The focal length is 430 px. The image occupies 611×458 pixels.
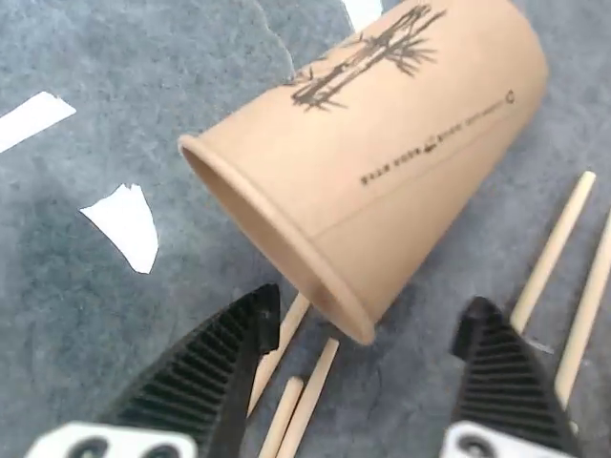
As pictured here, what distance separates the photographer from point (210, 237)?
6.63 inches

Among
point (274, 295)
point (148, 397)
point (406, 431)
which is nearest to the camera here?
point (148, 397)

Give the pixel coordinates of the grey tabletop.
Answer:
(86,58)

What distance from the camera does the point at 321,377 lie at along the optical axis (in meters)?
0.161

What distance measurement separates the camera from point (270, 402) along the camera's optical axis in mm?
163

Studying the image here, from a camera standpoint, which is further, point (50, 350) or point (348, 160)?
point (50, 350)

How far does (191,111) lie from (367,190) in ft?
0.349

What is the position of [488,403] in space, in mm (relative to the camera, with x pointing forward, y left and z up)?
(84, -36, -34)

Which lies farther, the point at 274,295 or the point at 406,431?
the point at 406,431

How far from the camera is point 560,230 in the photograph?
166mm

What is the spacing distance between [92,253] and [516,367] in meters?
0.148

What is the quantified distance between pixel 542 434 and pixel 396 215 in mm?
48

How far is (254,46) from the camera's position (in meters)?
0.174

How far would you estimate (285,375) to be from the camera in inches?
6.47

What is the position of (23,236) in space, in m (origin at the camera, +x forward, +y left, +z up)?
(0.168, 0.107, -0.005)

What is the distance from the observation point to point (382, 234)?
0.094 m

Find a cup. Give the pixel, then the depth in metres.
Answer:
(371, 162), 0.091 metres

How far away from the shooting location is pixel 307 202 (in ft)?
0.281

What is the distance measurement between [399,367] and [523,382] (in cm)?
8.3
